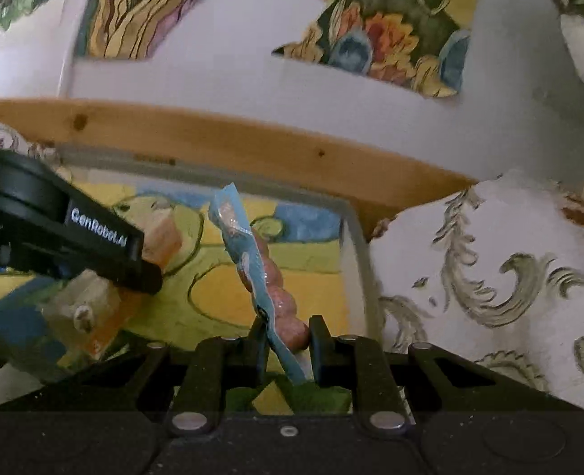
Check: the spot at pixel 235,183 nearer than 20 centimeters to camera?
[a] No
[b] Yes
[a]

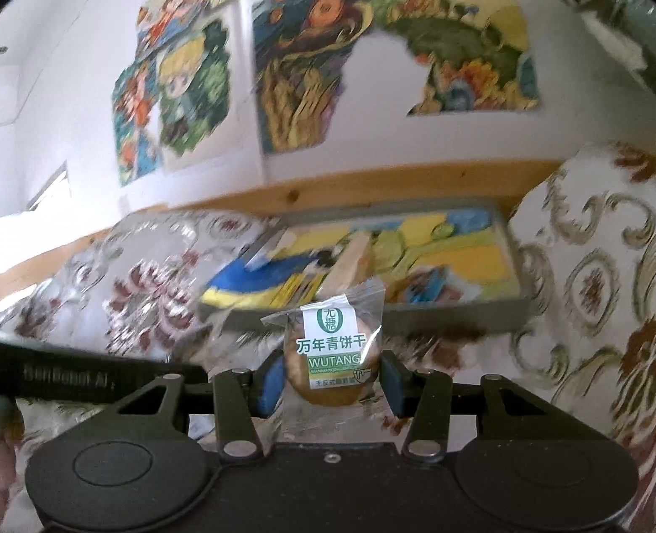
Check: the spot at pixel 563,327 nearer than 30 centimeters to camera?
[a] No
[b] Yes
[b]

